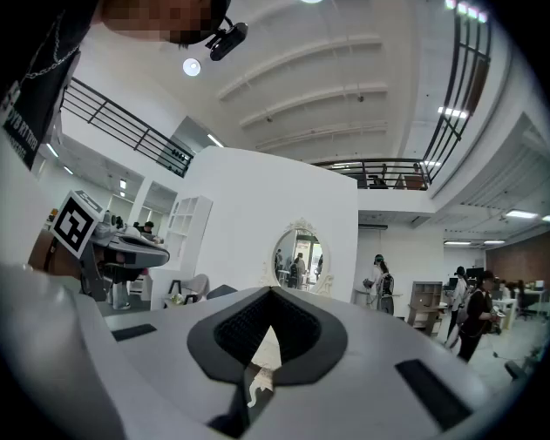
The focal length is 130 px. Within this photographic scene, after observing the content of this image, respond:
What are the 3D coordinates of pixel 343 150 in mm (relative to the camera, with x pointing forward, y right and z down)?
(4556, 2746, -2790)

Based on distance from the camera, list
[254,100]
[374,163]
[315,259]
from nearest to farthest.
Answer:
[315,259] → [374,163] → [254,100]

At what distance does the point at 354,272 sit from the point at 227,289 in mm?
1255

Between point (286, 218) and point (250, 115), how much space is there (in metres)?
5.030

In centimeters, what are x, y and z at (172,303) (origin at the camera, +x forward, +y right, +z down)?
(107.2, -112.9, 91.8)

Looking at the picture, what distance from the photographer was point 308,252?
1.089 meters

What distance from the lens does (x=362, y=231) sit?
10.218ft

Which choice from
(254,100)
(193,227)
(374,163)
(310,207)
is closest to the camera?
(310,207)

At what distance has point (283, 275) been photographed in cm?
112.6

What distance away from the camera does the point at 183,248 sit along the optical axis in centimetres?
160.1

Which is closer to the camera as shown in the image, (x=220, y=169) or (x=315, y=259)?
(x=315, y=259)

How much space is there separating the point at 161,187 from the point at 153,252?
4043 millimetres

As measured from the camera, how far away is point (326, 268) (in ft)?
3.083

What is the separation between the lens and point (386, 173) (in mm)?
2387

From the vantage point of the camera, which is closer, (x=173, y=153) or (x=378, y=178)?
(x=378, y=178)

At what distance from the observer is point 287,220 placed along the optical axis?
1269mm

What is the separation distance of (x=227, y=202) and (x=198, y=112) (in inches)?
163.82

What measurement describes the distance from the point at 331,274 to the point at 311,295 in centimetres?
97.7

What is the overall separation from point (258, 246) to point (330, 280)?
0.755 meters

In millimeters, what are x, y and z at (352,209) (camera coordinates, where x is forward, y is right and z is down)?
(1021, 658, -90)

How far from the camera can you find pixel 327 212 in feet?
3.647

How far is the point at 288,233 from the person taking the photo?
47.96 inches

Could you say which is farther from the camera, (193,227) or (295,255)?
(193,227)
